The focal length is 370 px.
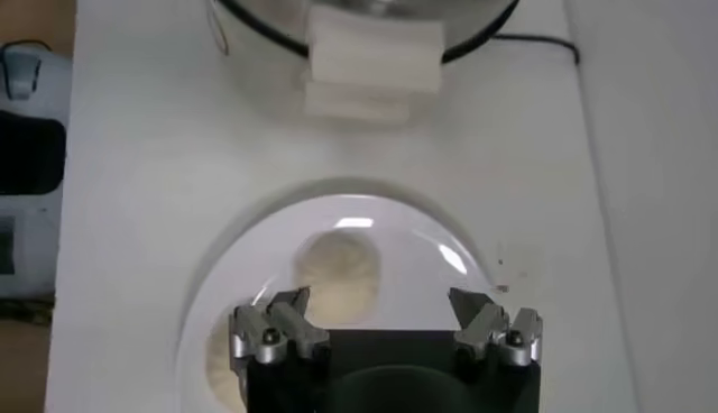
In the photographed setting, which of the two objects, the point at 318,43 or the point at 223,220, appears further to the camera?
the point at 223,220

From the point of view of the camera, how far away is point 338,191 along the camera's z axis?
40.4 cm

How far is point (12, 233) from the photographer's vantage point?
31.33 inches

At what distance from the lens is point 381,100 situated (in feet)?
0.964

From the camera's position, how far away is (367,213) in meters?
0.383

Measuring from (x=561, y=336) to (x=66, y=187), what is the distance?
1.793ft

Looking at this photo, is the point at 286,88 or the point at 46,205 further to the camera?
the point at 46,205

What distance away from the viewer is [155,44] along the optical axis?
1.310 ft

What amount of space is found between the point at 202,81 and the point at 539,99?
16.25 inches

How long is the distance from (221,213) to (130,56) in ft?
0.645

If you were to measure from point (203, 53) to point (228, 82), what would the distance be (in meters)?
0.043

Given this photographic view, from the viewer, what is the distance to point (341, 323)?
0.372 m

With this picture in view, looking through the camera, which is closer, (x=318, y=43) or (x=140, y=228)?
(x=318, y=43)

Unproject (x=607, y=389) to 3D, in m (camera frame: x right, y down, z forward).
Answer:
(0.283, 0.207, 0.427)

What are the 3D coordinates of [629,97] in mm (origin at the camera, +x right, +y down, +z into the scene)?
(315, -134, 435)

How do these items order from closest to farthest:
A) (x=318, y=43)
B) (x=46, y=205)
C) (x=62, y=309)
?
(x=318, y=43)
(x=62, y=309)
(x=46, y=205)

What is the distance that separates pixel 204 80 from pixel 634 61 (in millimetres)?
489

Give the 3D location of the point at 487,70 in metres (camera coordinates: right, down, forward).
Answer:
(0.160, -0.181, 0.476)

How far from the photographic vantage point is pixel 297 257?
0.367 metres

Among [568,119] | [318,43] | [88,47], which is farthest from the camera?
[568,119]

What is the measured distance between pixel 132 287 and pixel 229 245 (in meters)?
0.095

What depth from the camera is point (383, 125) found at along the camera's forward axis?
1.414 ft

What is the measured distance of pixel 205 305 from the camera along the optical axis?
33.5 cm
